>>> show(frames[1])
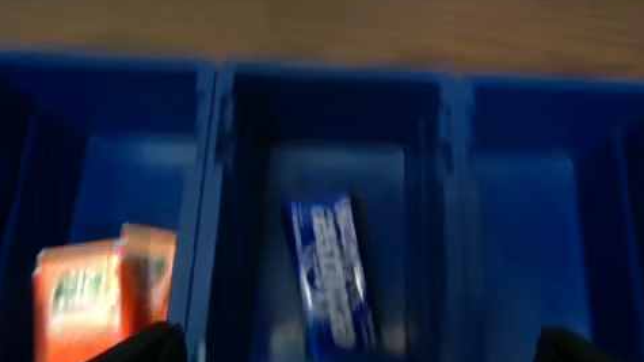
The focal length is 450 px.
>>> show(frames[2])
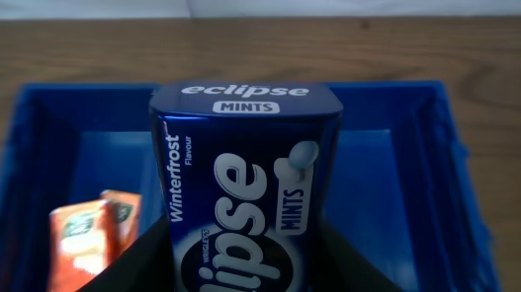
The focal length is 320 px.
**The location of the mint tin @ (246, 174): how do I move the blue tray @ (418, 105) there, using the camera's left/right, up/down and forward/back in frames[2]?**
left: 13.0 cm; down: 2.1 cm; back: 18.5 cm

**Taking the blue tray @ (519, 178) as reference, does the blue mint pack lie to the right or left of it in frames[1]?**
left

